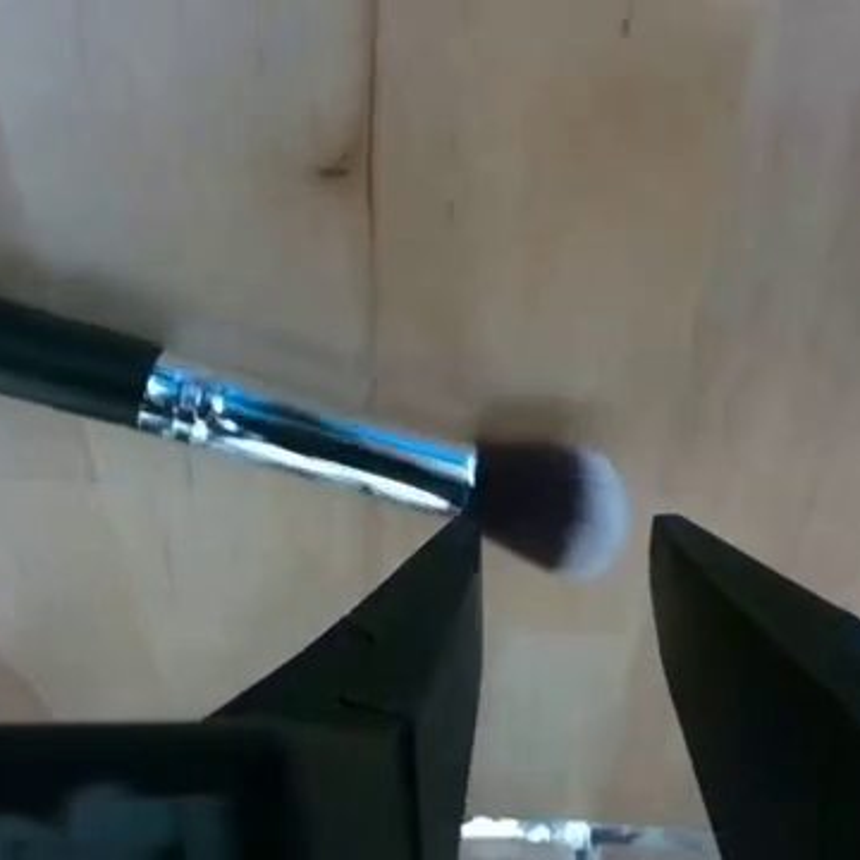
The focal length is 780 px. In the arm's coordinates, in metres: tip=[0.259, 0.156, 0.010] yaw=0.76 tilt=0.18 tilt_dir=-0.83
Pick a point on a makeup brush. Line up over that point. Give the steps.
Makeup brush: pixel (536, 488)
Spot straight below the gripper: (576, 507)
Error right in the picture ≈ -0.006 m
Error up in the picture ≈ 0.002 m
Picture right, in the arm's axes = (cos(yaw), sin(yaw)) = (cos(0.76), sin(0.76)) = (0.725, 0.689)
Picture up, in the arm's axes = (-sin(yaw), cos(yaw)) = (-0.689, 0.725)
Move = error right × picture right + error up × picture up = -0.006 × (0.725, 0.689) + 0.002 × (-0.689, 0.725) = (-0.006, -0.003) m
Target = tip + move = (0.259, 0.156) + (-0.006, -0.003) = (0.253, 0.153) m
Distance to move = √((-0.006)² + (-0.003)²) = 0.007 m
Lined up to begin with (within 0.02 m)? 0.007 < 0.02, so yes
